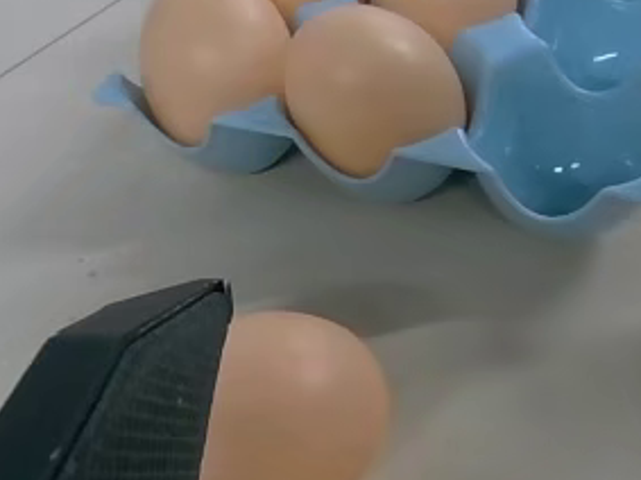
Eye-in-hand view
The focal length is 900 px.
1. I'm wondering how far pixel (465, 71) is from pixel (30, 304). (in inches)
Best guess: 4.6 in.
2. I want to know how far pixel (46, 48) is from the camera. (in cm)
31.6 cm, roughly.
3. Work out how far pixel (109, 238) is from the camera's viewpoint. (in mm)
It's 237 mm away.
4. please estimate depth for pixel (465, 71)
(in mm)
That's 221 mm.
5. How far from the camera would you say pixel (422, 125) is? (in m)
Estimated at 0.203 m.
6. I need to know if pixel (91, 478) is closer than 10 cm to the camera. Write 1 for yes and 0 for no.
1
